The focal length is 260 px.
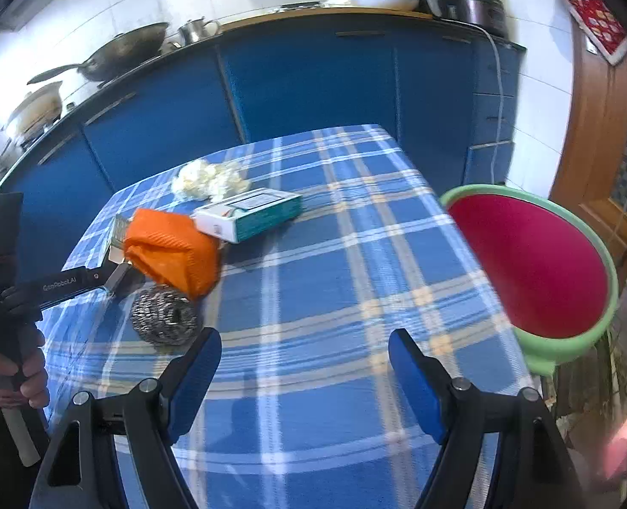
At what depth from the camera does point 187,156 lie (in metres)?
0.578

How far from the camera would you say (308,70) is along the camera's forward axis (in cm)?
53.9

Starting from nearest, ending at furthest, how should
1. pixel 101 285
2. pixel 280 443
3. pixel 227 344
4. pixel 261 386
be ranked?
pixel 280 443 → pixel 261 386 → pixel 227 344 → pixel 101 285

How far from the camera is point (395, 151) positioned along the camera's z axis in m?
0.320

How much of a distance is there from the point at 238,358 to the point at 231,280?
0.233 ft

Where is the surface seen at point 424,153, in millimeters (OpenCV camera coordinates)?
(404, -368, 842)

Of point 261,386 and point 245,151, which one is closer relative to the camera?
point 261,386

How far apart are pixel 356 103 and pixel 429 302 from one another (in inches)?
26.21

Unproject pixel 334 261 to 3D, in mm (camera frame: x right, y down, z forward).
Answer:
(16, 5, 202)

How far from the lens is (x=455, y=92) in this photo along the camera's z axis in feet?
2.301

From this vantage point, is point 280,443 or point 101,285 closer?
point 280,443

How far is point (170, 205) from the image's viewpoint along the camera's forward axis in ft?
1.087

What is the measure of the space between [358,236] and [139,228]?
18.0 cm

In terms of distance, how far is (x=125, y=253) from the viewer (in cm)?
17.7

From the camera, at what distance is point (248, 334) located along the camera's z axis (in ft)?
0.553

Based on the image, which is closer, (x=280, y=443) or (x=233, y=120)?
(x=280, y=443)

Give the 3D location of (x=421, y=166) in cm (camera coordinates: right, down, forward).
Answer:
(40.3, -32.9, 87.4)

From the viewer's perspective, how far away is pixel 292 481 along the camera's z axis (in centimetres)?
9.8

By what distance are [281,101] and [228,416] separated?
65.7cm

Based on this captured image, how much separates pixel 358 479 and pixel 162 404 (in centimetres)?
10.3

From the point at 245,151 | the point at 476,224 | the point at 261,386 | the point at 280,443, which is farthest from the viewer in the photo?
the point at 245,151

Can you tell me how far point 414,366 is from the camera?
0.084 metres

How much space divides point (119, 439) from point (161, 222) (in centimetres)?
17.6
